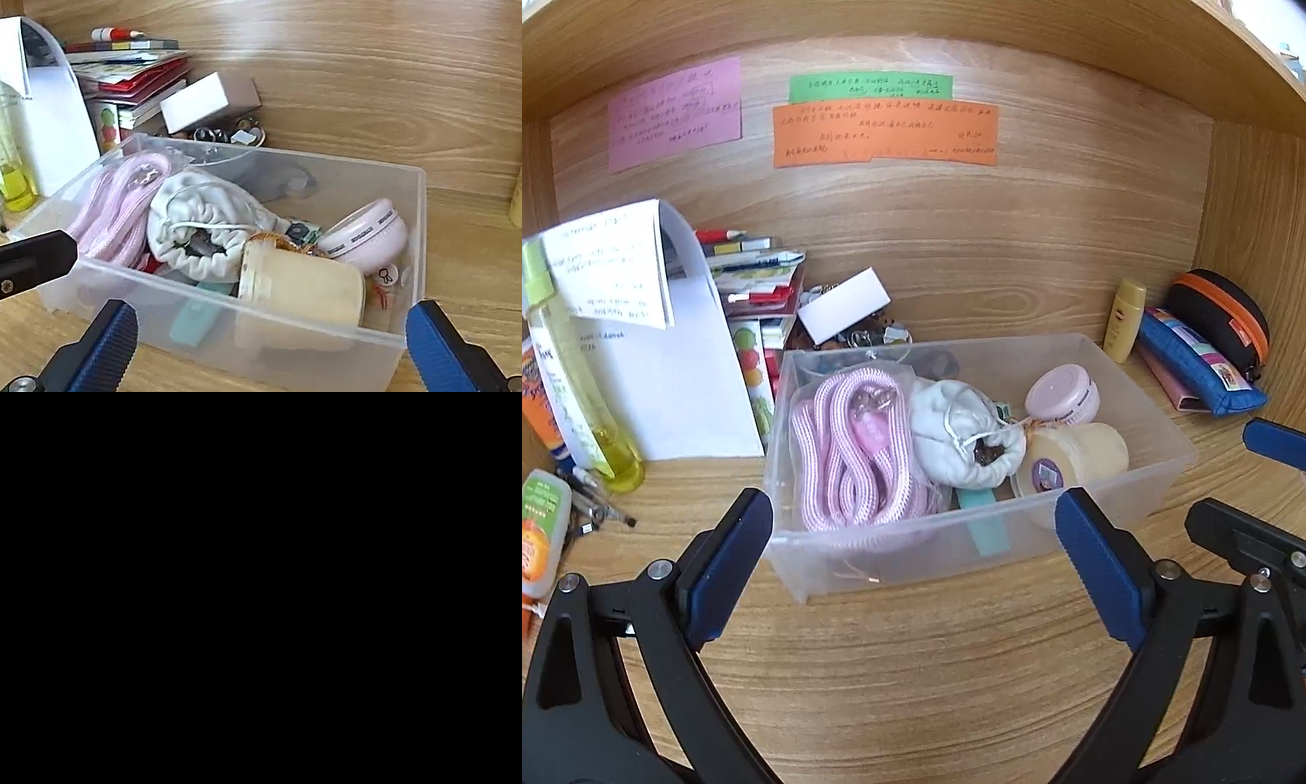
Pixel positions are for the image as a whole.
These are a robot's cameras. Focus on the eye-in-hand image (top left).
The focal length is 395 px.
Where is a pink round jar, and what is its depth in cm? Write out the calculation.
Pixel: (365, 230)
Edge pixels: (349, 216), (382, 269)
Size in the image = sqrt((382 - 349)^2 + (269 - 216)^2) = 62 px
True size: about 4.2 cm
Depth = focal length * true size / size in the image = 395 * 4.2 / 62 = 26.8 cm
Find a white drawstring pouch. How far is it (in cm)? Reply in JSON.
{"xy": [206, 220], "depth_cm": 24.3}
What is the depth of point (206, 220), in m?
0.243
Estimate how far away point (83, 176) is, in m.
0.287
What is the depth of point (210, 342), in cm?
21.0
